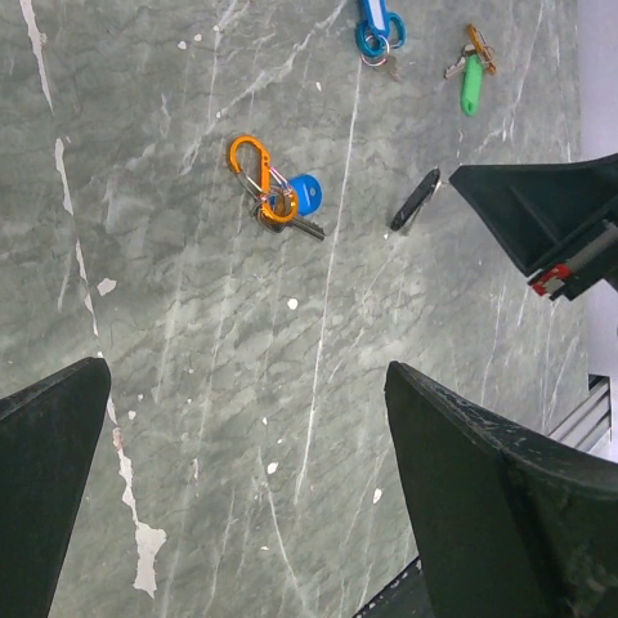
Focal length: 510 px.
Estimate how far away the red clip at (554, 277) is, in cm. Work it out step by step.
Actual size ≈ 1.9 cm
Endpoints: (538, 292), (567, 267)
Apparent size = √((567 − 538)² + (292 − 267)²) = 38 px
Depth = focal length × actual size / apparent size = 510 × 1.9 / 38 = 25.5 cm
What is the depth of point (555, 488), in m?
0.068
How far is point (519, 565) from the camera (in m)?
0.077
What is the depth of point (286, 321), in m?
0.292
